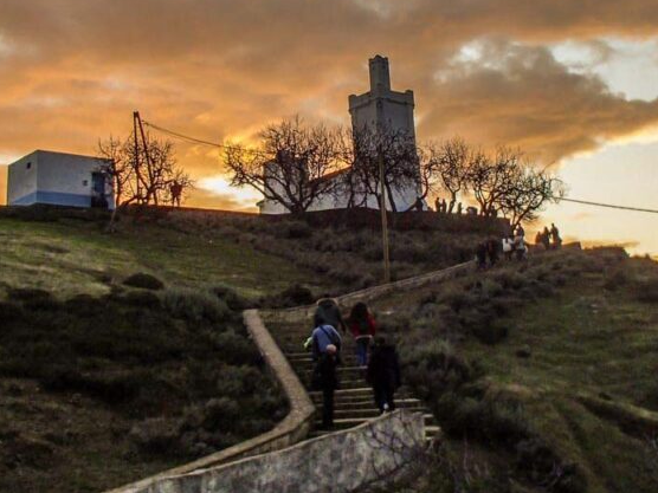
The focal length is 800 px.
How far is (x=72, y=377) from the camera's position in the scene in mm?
18068

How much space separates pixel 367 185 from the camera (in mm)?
58081

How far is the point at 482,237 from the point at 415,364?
4107 centimetres

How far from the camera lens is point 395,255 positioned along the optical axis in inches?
1892

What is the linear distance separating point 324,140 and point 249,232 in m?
12.5

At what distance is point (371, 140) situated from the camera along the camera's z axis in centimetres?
6184

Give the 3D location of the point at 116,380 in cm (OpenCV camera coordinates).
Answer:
(-451, 284, 1805)

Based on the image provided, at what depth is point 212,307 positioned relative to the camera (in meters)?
26.0

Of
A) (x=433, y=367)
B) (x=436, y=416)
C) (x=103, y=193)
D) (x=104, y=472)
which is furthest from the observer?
(x=103, y=193)

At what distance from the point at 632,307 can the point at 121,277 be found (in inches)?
790

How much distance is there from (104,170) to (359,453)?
47.2 meters

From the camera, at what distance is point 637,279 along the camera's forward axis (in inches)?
1374

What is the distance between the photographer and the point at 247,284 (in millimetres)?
38016

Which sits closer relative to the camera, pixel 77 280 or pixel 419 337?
pixel 419 337

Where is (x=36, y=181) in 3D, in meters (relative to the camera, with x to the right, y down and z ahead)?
(-18.75, -4.28, 54.04)

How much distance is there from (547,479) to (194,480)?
7.41 metres

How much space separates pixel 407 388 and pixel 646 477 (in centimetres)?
537

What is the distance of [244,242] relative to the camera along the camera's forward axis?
51.7 meters

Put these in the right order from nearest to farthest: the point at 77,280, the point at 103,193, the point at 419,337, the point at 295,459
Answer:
the point at 295,459, the point at 419,337, the point at 77,280, the point at 103,193

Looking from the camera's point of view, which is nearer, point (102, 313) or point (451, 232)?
point (102, 313)

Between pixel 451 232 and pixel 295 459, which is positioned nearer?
pixel 295 459

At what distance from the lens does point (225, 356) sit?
20.9m

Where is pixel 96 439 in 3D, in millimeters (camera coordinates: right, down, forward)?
(-4107, 3423, 15136)
